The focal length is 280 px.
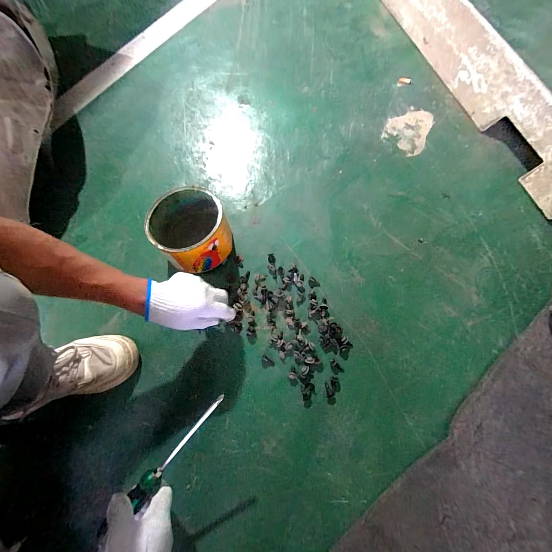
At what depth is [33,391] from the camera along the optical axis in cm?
38.6

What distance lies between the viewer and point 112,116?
80.4cm

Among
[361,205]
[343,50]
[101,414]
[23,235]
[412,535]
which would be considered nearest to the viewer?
[23,235]

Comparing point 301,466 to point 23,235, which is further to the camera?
point 301,466

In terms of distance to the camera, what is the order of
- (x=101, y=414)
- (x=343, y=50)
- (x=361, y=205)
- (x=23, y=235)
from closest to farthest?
1. (x=23, y=235)
2. (x=101, y=414)
3. (x=361, y=205)
4. (x=343, y=50)

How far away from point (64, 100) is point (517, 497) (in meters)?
1.38

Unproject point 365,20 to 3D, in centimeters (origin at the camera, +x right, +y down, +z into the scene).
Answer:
(28.8, -82.1, 90.3)

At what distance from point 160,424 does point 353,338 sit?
39.2 centimetres

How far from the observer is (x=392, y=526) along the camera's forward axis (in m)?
0.43

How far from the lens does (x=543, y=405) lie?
1.587 feet

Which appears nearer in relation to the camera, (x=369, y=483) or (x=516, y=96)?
(x=369, y=483)

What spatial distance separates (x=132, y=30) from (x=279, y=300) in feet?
3.60

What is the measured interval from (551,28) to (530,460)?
48.86 inches

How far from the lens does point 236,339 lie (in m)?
0.54

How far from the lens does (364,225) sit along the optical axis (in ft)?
2.09

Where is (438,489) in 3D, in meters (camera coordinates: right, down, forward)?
(0.259, 0.341, 0.439)

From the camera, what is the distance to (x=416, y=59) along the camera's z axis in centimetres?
84.1

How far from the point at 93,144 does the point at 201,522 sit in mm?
912

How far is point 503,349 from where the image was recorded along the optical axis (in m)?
0.53

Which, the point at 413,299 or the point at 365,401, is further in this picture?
the point at 413,299

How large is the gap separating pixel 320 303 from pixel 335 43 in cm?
83.6

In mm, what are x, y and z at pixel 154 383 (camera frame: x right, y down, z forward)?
(-232, 205, 518)

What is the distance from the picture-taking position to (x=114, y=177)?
0.71 meters
